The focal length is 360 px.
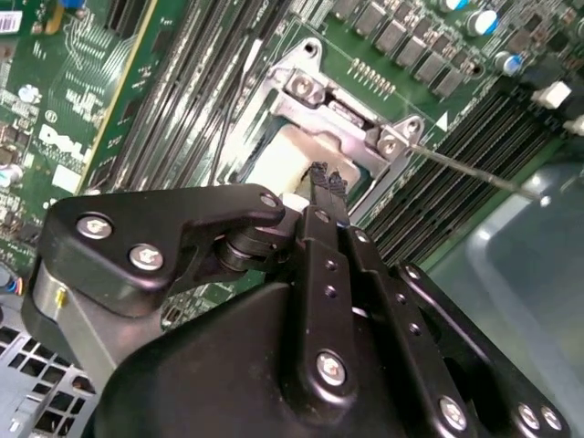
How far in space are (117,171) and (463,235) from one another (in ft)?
0.57

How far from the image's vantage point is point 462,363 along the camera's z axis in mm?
98

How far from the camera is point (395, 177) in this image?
17.1cm

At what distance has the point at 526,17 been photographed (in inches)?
5.42

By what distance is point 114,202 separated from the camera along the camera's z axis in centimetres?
7.9

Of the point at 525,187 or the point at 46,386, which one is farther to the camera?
the point at 46,386

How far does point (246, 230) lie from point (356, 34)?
3.65 inches

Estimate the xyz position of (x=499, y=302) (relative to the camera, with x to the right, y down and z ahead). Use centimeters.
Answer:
(9.0, 3.7, 15.5)

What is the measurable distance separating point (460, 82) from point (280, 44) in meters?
0.07

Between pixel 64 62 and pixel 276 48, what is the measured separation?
9.0cm

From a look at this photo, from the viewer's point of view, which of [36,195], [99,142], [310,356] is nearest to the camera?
[310,356]

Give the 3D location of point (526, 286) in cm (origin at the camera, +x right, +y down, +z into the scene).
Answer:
(9.8, 2.9, 14.8)

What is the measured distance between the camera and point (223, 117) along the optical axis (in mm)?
159

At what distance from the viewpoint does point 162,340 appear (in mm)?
61

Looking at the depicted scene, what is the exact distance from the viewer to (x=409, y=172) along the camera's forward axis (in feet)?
0.56

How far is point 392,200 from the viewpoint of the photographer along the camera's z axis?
17.8 centimetres

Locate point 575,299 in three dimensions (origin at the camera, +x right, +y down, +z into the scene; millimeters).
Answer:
(103, 30, 130)

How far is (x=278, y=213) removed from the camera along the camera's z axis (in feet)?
0.37

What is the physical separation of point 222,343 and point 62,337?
3.9 centimetres

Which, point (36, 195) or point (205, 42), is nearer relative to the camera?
point (205, 42)

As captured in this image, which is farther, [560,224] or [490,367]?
[560,224]

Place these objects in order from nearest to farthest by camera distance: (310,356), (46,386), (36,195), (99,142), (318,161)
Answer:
(310,356), (99,142), (318,161), (36,195), (46,386)

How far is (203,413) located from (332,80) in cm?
13.4
